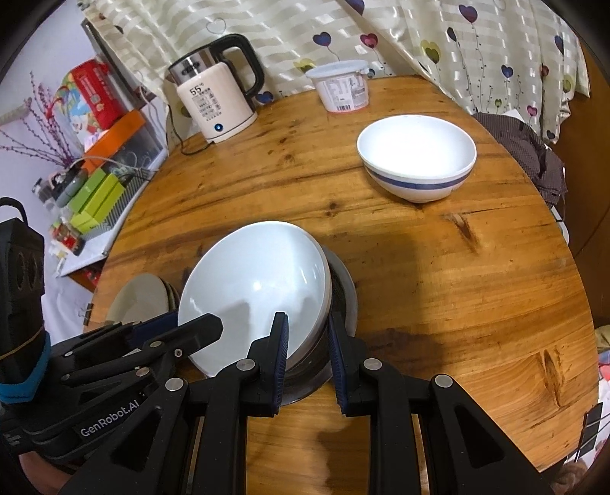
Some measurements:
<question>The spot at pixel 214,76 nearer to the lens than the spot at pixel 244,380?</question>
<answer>No.</answer>
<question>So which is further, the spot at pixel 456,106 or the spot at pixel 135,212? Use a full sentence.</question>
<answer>Out of the spot at pixel 456,106 and the spot at pixel 135,212, the one further from the camera is the spot at pixel 135,212.</answer>
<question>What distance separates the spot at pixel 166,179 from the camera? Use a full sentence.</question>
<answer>The distance between the lens and the spot at pixel 166,179 is 48 cm.</answer>
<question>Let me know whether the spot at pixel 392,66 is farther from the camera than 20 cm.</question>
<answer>Yes.</answer>
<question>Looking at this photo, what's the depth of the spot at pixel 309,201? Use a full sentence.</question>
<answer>The spot at pixel 309,201 sits 26 cm from the camera.</answer>
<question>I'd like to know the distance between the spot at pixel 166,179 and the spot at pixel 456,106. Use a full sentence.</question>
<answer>The real-world distance between the spot at pixel 166,179 and the spot at pixel 456,106 is approximately 65 cm.</answer>
